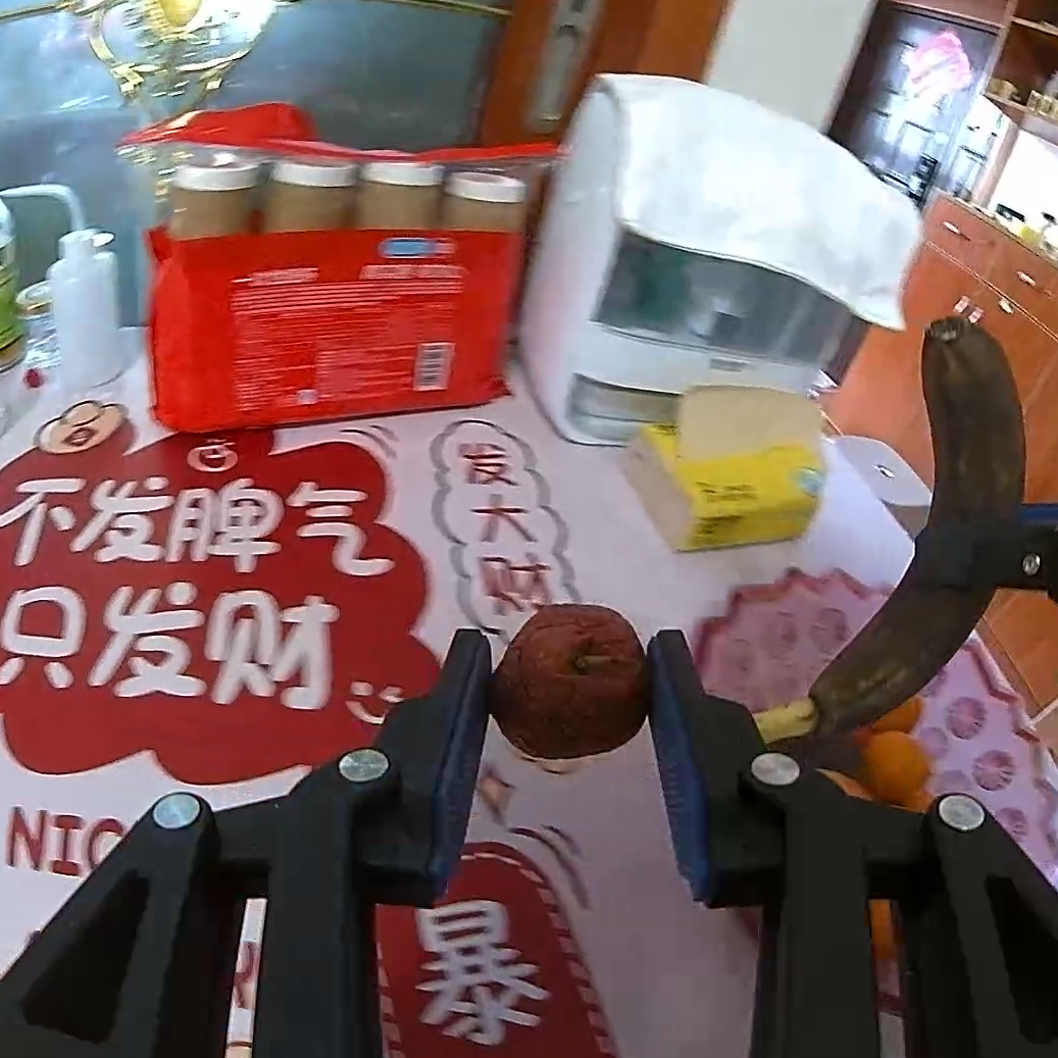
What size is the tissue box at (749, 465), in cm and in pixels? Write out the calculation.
Physical size ≈ 16.0 cm
Endpoints: (627, 477), (823, 459)
Apparent size = sqrt((823 - 627)^2 + (477 - 459)^2) = 197 px
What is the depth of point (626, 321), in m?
0.447
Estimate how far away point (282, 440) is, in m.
0.437
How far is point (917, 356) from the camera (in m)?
1.821
